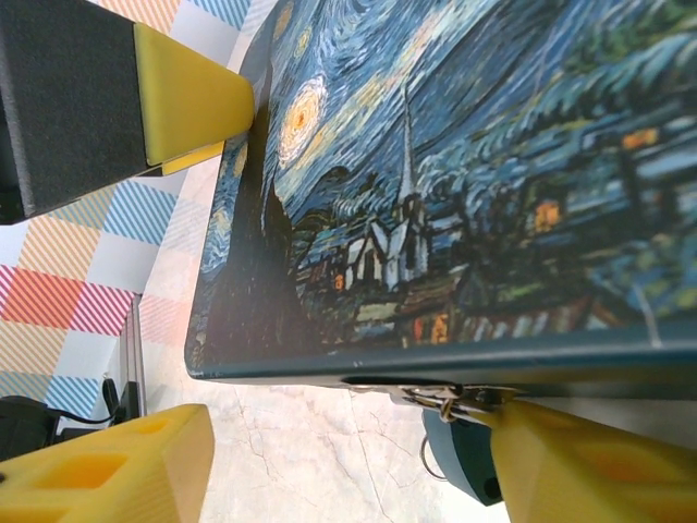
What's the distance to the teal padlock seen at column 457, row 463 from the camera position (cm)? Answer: 10.3 cm or so.
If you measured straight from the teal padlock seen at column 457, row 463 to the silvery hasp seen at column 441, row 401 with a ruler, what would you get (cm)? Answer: I'd say 2.8 cm.
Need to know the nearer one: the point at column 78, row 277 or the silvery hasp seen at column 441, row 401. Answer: That's the silvery hasp seen at column 441, row 401.
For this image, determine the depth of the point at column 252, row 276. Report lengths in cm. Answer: About 10.0 cm.
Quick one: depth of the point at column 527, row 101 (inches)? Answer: 1.9 in or so.
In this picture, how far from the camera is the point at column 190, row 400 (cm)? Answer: It's 34.1 cm away.
